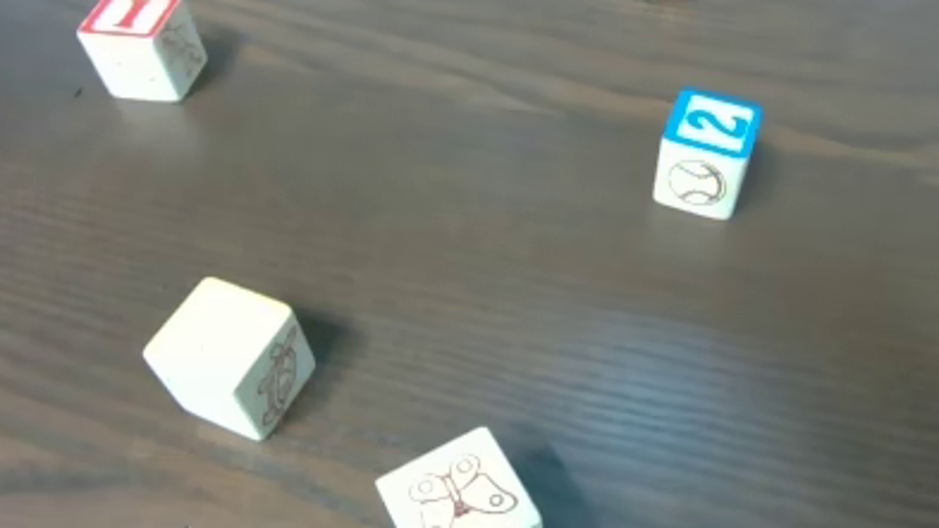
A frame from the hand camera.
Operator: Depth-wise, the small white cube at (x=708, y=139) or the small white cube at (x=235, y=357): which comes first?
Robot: For the small white cube at (x=708, y=139) versus the small white cube at (x=235, y=357), closer to the camera is the small white cube at (x=235, y=357).
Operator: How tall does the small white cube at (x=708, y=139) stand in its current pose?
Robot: In this pose, the height of the small white cube at (x=708, y=139) is 1.4 in.
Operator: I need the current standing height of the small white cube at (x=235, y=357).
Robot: As it sits, the small white cube at (x=235, y=357) is 1.2 in tall.
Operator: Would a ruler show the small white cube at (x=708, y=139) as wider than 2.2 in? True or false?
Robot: false
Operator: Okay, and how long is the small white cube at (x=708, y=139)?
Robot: The actual length of the small white cube at (x=708, y=139) is close to 1.6 in.
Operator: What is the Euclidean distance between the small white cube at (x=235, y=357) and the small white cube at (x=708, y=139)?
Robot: From the small white cube at (x=235, y=357) to the small white cube at (x=708, y=139) it is 6.2 in.
